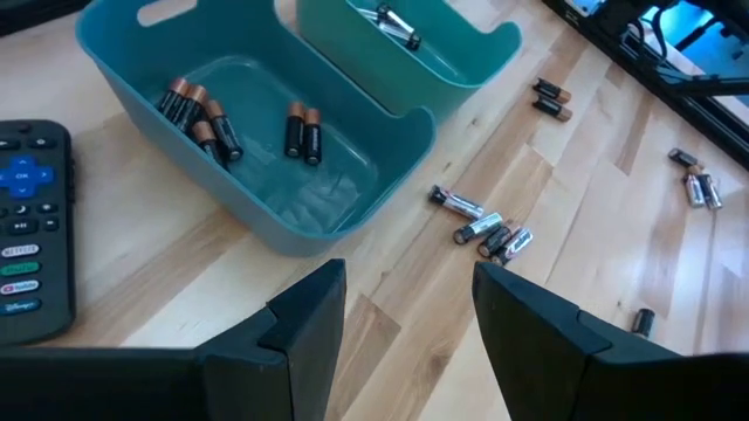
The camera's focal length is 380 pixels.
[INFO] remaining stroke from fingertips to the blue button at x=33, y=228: 3.8 in.
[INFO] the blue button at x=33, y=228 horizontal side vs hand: Left.
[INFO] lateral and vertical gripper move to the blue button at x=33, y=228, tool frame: Left 8.0 in; down 0.9 in.
